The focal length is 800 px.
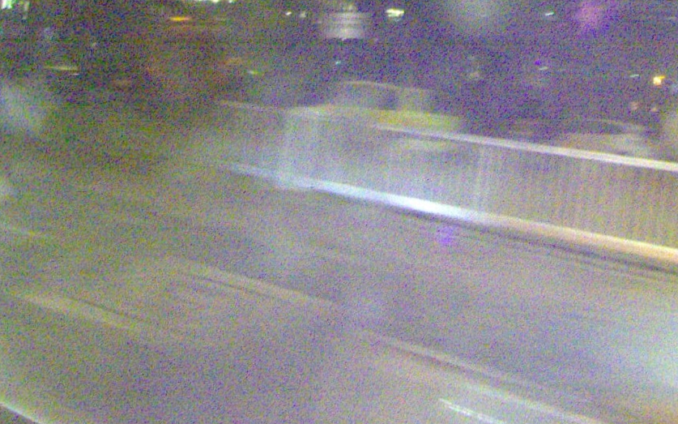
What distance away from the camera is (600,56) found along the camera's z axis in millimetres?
45651

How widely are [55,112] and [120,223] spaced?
11.0 metres

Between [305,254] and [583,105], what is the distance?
42908 millimetres

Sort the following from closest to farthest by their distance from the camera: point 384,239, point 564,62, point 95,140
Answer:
point 384,239 < point 95,140 < point 564,62

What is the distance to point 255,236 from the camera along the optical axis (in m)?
8.39

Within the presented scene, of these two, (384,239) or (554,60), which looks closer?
(384,239)

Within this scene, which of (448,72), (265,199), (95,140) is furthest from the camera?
(448,72)

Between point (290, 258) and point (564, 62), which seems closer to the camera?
point (290, 258)

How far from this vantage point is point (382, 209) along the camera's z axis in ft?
34.6

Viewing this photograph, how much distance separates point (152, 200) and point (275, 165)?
178 cm

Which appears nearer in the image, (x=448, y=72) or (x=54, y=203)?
(x=54, y=203)

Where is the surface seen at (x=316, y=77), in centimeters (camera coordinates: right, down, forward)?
(-48, -300, 1865)

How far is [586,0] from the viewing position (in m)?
46.0

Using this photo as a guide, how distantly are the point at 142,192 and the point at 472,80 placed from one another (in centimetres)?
4379

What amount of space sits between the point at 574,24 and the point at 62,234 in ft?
144

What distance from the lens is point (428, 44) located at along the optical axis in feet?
179

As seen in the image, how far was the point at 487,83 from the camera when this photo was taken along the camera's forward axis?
52.1 meters

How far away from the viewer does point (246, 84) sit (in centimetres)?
1709

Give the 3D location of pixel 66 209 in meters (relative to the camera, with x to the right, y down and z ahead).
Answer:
(-2.75, -0.05, 8.98)

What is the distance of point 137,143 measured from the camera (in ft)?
48.5

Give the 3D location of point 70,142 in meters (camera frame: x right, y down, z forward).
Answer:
(-4.66, -1.23, 15.24)

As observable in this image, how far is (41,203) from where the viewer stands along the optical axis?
9297 mm

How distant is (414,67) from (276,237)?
160 feet
